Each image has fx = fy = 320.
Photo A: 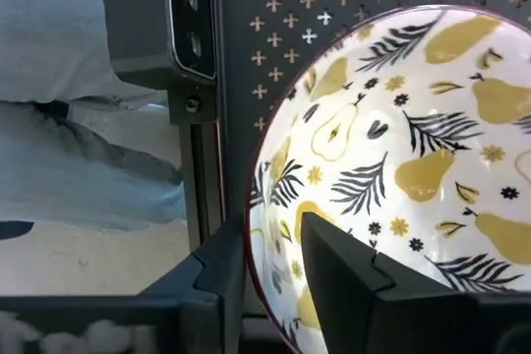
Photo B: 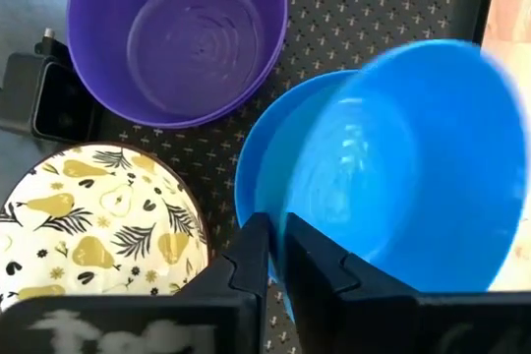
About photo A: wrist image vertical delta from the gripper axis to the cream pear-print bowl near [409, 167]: 0.4in up
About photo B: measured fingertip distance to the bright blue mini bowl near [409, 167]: 3.3in
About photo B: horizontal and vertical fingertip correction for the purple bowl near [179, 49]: 2.2in to the left and 2.4in up
